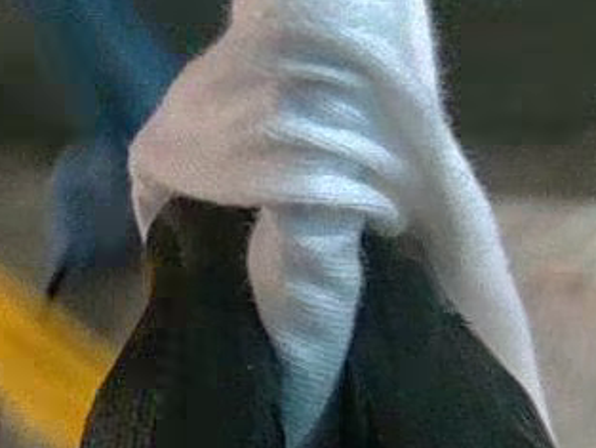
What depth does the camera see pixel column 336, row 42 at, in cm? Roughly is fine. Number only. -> 7
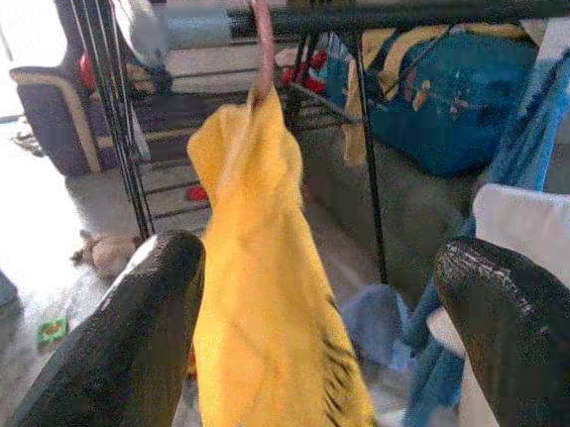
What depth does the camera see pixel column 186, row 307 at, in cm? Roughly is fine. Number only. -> 8
